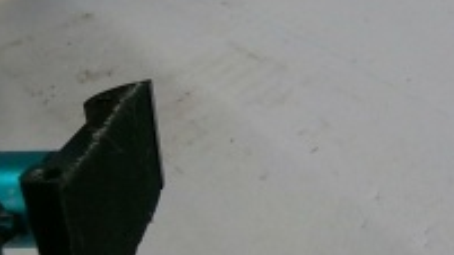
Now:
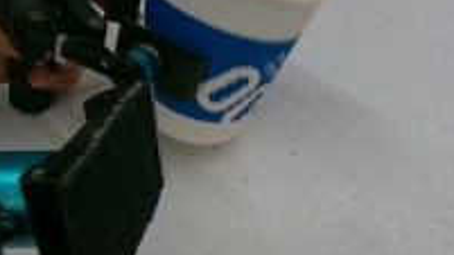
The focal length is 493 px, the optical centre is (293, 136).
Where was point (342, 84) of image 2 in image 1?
[363, 78]
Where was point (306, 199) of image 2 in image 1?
[327, 199]
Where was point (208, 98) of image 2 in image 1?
moved
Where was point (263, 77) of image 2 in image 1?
moved
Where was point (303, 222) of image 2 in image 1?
[325, 223]
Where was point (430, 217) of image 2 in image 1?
out of view
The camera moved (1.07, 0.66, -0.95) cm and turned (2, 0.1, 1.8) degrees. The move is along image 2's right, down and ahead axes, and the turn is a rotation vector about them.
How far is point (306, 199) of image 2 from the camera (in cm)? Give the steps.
In image 1: (327, 199)
Lens distortion: small
Without the rotation = (327, 199) rotated by (-2, -0.1, -1.8) degrees = (329, 215)
Parallax in x = 329 - 306 = 23 px
Pixels from centre = 329 - 293 = 36 px
Depth = (focal length × move right - pixels from centre × move ahead) / parallax = (493 × 1.07 - 36 × (-0.95)) / 23 = (527.51 - (-34.2)) / 23 = 561.71 / 23 = 24.4 cm
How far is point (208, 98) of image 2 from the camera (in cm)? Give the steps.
In image 1: it moved, so can't triangulate
Depth by eye ≈ 22.5 cm
